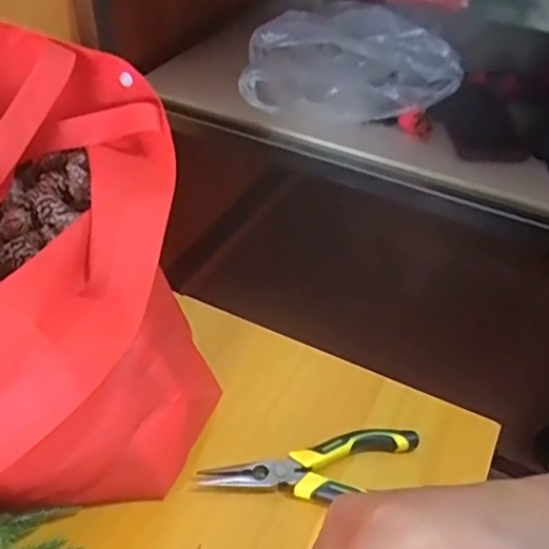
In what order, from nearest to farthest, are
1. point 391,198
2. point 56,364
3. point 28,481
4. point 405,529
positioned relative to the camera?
point 405,529
point 56,364
point 28,481
point 391,198

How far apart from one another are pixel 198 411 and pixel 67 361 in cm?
13.3

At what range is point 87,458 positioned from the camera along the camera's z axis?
1.263 ft

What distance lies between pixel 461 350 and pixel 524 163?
46.0cm

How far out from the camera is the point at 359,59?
0.695 meters

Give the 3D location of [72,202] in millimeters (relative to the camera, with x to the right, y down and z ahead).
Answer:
(-157, -56, 467)

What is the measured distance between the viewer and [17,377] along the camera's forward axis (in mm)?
323

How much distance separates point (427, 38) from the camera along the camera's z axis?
0.638 metres

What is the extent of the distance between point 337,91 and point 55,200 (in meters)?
0.394

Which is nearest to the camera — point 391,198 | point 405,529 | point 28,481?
point 405,529

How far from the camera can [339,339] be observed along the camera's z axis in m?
1.146

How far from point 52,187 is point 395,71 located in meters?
0.406

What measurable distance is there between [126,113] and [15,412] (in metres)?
0.252

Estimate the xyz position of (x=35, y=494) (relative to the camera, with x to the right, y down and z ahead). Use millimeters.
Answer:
(-150, 138, 379)

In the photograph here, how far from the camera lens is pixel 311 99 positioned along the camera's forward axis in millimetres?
716

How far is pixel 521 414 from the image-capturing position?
1.104 meters

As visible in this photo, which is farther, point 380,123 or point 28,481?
point 380,123

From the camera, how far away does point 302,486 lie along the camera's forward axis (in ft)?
1.373

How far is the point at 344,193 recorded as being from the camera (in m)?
0.770

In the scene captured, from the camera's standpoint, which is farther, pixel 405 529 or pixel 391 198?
pixel 391 198

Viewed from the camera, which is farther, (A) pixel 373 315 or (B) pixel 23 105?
(A) pixel 373 315

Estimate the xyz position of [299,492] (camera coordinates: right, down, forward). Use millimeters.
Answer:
(18, 151, 420)

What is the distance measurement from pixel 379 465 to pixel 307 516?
0.220ft
